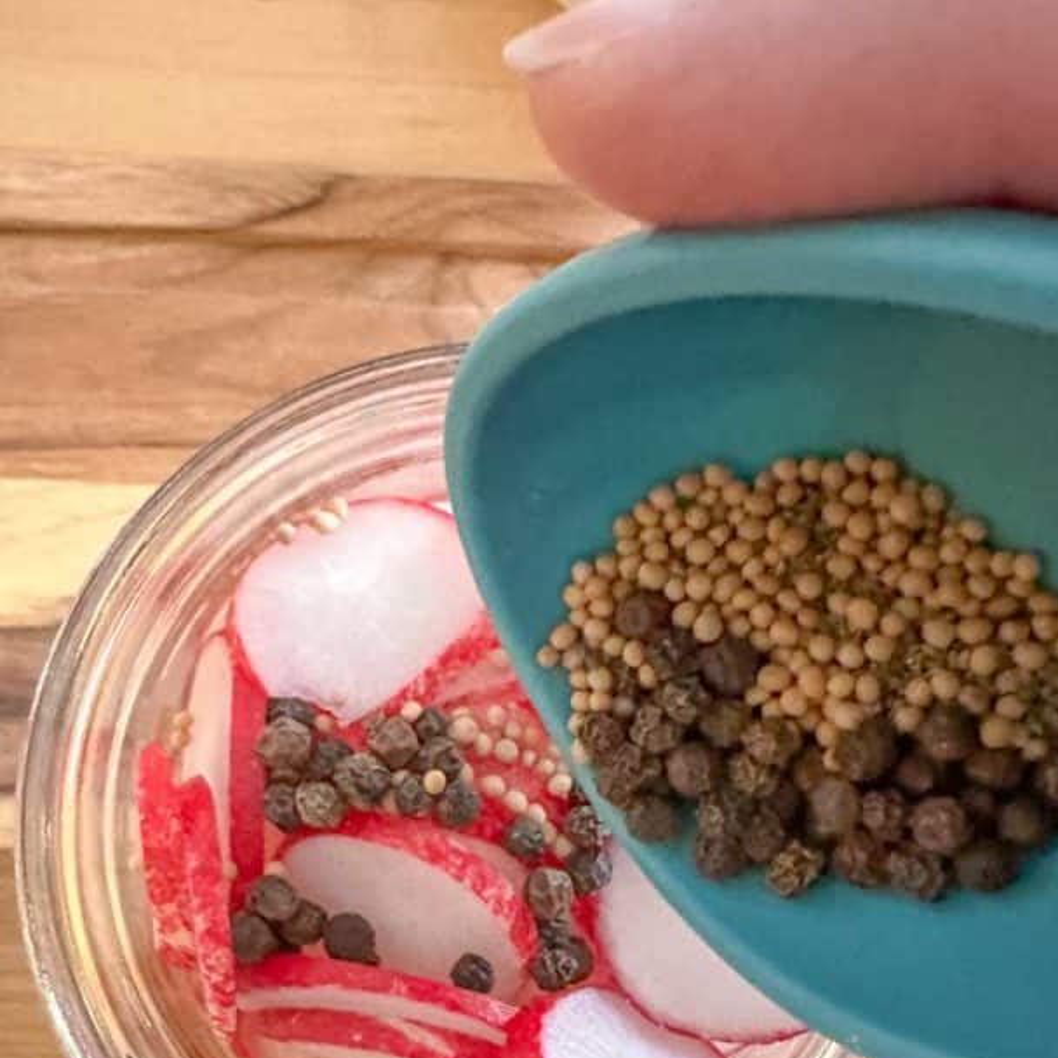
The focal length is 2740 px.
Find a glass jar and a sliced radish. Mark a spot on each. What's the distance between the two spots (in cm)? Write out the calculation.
Glass jar: at (169, 1032), depth ≈ 24.6 cm
Sliced radish: at (228, 754), depth ≈ 25.0 cm
Difference across the image ≈ 2.6 cm
Depth difference = 25.0 − 24.6 = 0.4 cm
Straight-line distance = √(difference across the image² + depth difference²) = √(2.6² + 0.4²) = 2.6 cm
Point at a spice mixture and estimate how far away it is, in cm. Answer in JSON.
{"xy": [832, 681], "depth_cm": 21.2}
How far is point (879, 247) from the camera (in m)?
0.172
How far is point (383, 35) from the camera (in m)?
0.282
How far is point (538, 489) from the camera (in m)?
0.213
